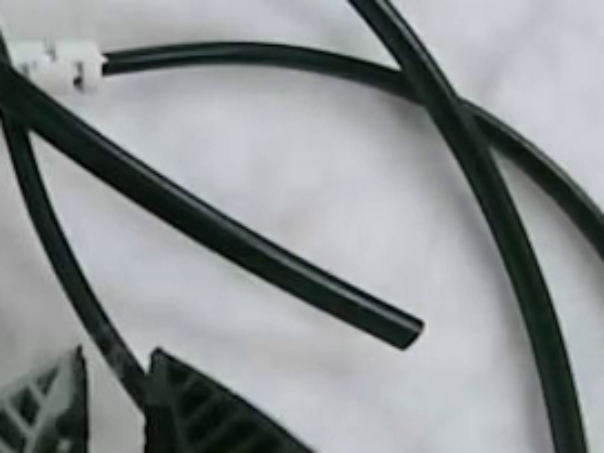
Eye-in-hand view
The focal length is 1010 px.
Prompt: From where this photo was taken, how far away is the spot at 407,296 (mm)? Roughly is fine. Say it as you would aloud.
Response: one hundred thirty-five millimetres

Prompt: The spot at 585,283 is how far from the camera (mm)? Roughly is fine. Say it as you would aloud.
Response: one hundred forty millimetres

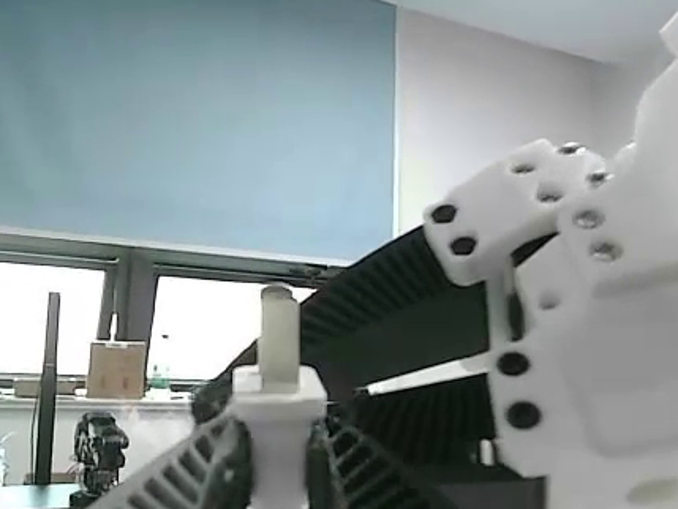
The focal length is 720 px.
Prompt: From where this photo was taken, how far away is the spot at 89,283 (mm)? Roughly is fine. Say it as you would aloud.
Response: two thousand fifty-five millimetres

Prompt: The spot at 629,5 is how far from the camera (mm)? Roughly is fine. Say it as you would aloud.
Response: two thousand six hundred one millimetres

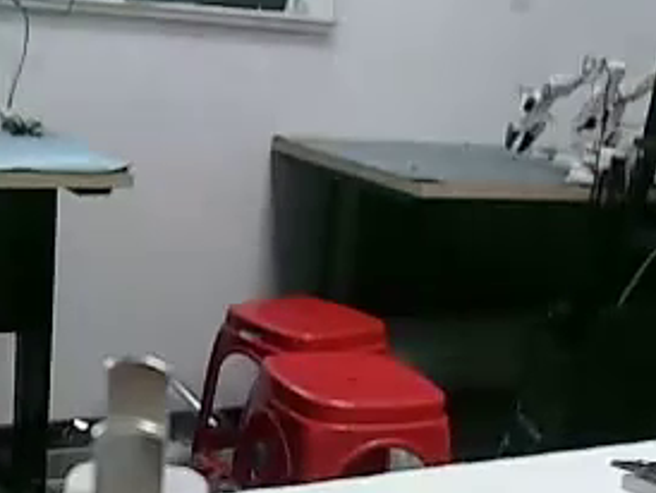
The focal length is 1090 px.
Prompt: From where this photo was taken, how far away is the spot at 130,123 (mm)? Roughly is fine. Say it as you would aloud.
Response: one thousand seven hundred thirty-six millimetres

Prompt: The spot at 501,13 is how far from the camera (mm)? Roughly is fine. Say it as you would aloud.
Response: two thousand nineteen millimetres

